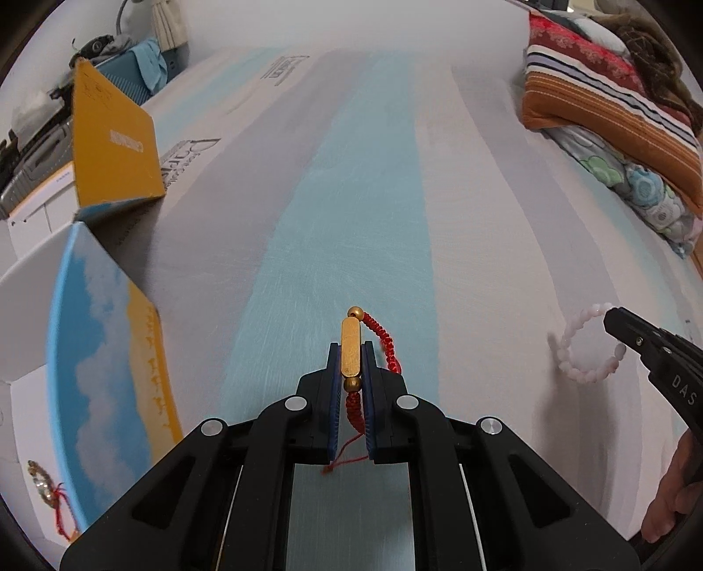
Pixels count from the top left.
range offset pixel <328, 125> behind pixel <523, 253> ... 5.4 in
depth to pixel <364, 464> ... 5.8 in
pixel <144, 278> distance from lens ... 8.3 in
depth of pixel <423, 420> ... 2.6 in
